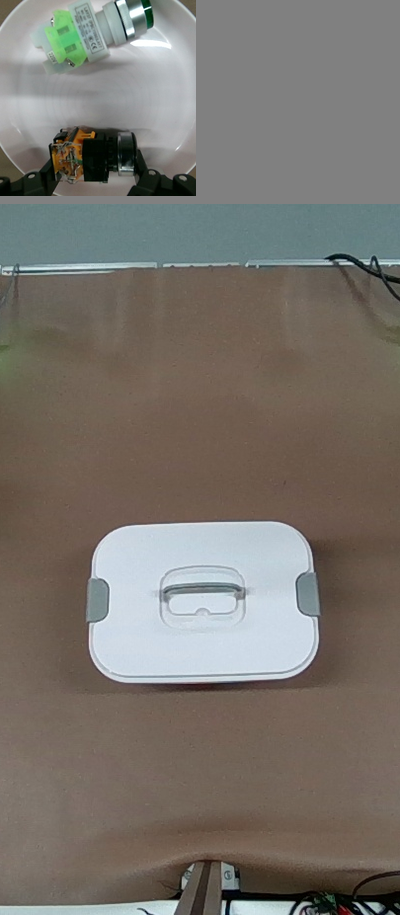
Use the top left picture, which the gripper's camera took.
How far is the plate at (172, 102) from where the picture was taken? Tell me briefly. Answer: Approximately 0.130 meters.
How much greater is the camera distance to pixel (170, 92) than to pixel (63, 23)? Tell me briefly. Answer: Around 0.027 meters, I think.
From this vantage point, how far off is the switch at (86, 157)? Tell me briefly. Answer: Somewhere near 0.120 meters.
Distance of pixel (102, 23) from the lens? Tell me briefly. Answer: Roughly 0.102 meters.
